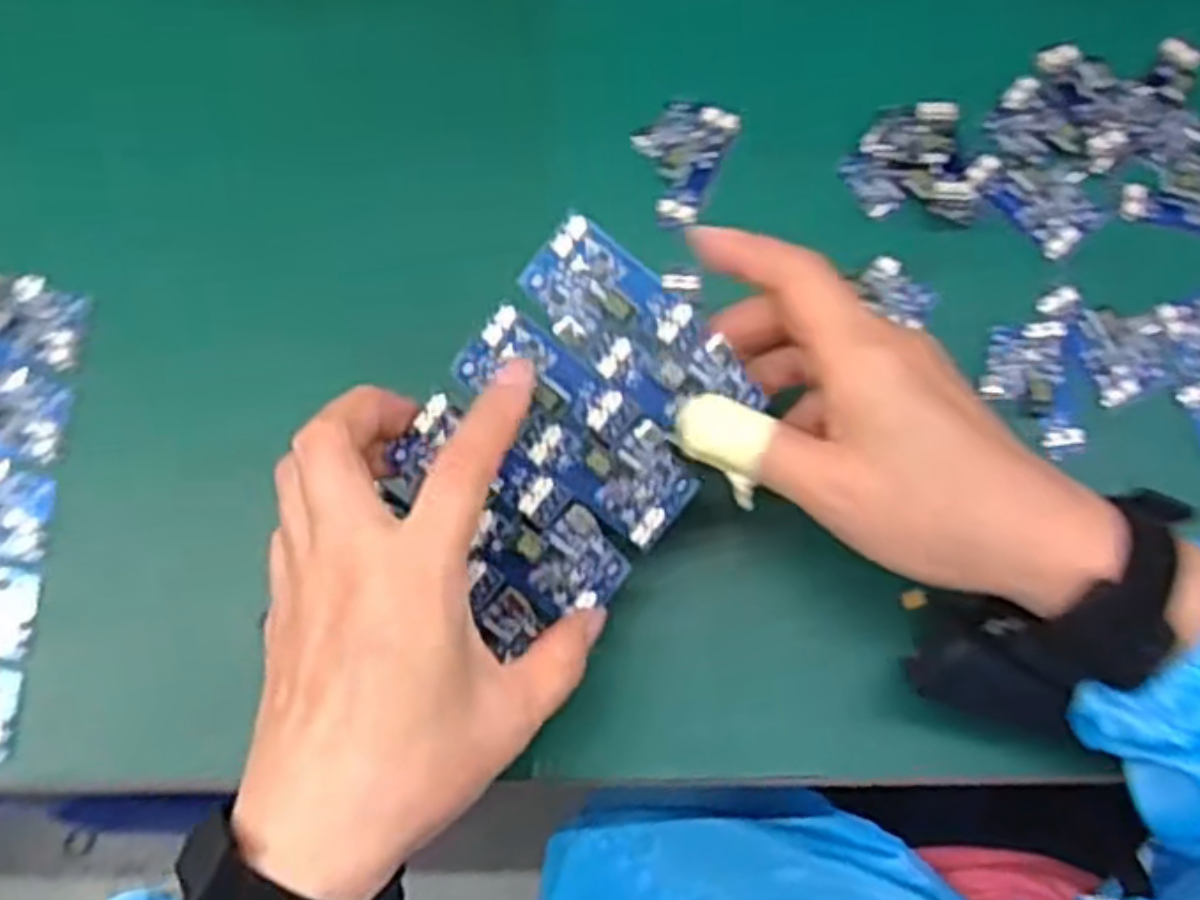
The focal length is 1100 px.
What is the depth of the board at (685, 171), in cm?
46.1
